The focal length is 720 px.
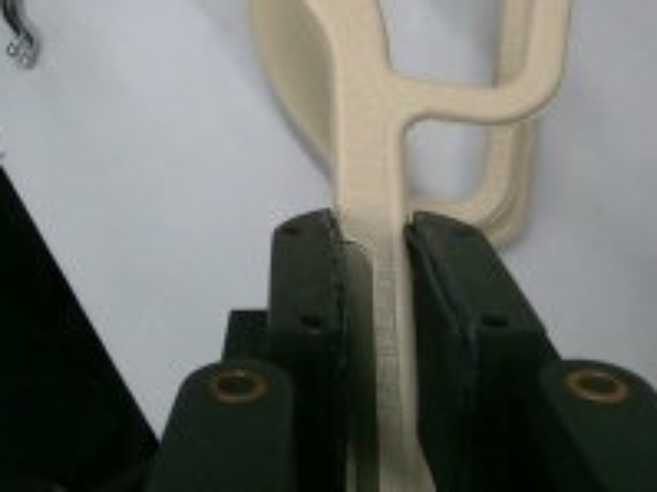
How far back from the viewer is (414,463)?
8.5 centimetres

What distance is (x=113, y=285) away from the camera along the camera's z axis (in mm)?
173

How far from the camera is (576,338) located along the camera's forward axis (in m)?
0.14

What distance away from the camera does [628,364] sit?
140 mm

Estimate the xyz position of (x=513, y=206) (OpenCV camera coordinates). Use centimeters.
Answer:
(3.9, -0.8, 15.3)

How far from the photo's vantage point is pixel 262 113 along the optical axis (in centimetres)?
17.7

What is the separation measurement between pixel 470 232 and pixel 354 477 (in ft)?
0.11

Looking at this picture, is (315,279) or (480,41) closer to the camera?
(315,279)

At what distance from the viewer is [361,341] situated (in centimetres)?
8.8

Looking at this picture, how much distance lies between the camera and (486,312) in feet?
0.25

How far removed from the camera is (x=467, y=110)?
9.9 centimetres

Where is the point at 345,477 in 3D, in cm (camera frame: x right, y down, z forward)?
(0.2, 2.5, 7.8)

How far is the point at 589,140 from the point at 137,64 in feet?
0.38

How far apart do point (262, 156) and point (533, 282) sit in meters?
0.07

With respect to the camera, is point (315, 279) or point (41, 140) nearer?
point (315, 279)

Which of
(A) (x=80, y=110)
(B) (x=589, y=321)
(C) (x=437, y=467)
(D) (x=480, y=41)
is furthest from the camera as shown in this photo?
(A) (x=80, y=110)

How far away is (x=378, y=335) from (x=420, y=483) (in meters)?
0.02

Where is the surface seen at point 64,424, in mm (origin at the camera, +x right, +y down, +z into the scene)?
(-91, 62, 247)

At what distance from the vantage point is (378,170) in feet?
0.30

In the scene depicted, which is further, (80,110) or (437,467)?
(80,110)

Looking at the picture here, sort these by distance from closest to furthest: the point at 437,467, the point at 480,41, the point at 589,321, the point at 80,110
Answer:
the point at 437,467 < the point at 589,321 < the point at 480,41 < the point at 80,110

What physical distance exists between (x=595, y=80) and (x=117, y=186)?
11.7 centimetres

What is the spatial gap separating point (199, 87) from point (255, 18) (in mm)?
23
